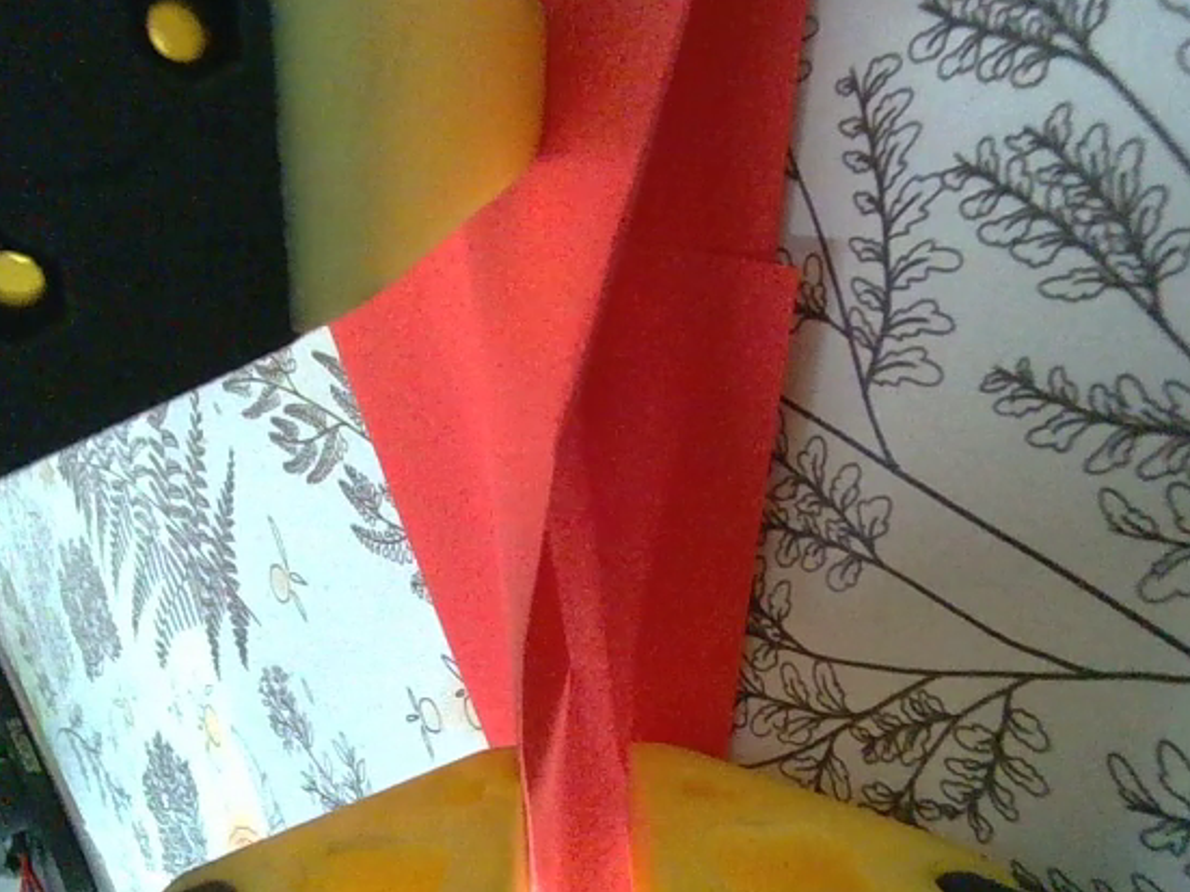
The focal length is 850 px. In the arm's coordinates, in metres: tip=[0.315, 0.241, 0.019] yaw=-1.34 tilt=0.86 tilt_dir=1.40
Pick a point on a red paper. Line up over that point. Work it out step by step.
Red paper: pixel (566, 379)
Spot straight below the gripper: (582, 784)
Offset right in the image ≈ -0.001 m
Offset up in the image ≈ 0.044 m
Image right, in the arm's axes = (cos(yaw), sin(yaw)) = (cos(-1.34), sin(-1.34)) = (0.229, -0.973)
Image up, in the arm's axes = (-sin(yaw), cos(yaw)) = (0.973, 0.229)
Move = offset right × image right + offset up × image up = -0.001 × (0.229, -0.973) + 0.044 × (0.973, 0.229) = (0.043, 0.011) m
Target = tip + move = (0.315, 0.241) + (0.043, 0.011) = (0.358, 0.252) m
Length of the move = √(0.043² + 0.011²) = 0.044 m
Already lined up (within 0.02 m)? 0.044 ≥ 0.02, so no
